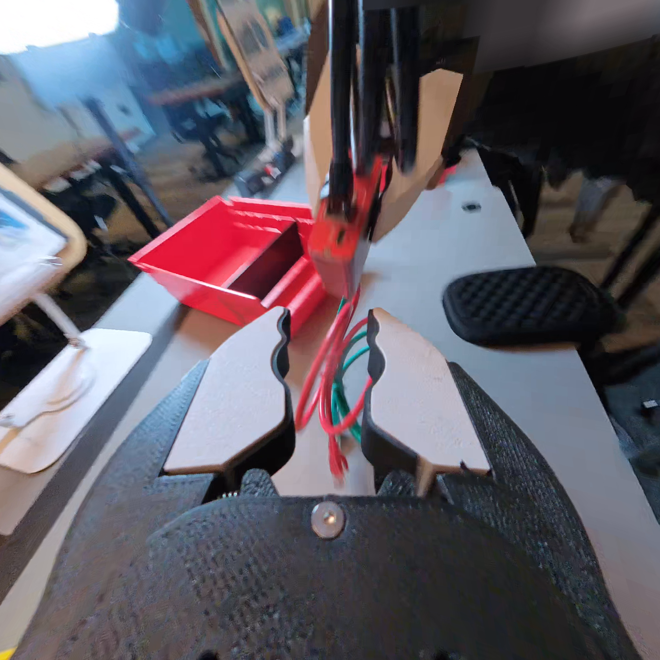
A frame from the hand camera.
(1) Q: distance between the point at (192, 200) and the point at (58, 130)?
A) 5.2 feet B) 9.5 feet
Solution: B
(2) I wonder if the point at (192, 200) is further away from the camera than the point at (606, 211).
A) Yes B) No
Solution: A
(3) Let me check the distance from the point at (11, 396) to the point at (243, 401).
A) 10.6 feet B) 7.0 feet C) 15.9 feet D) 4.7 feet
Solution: B
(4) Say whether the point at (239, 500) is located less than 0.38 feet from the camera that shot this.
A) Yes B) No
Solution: A
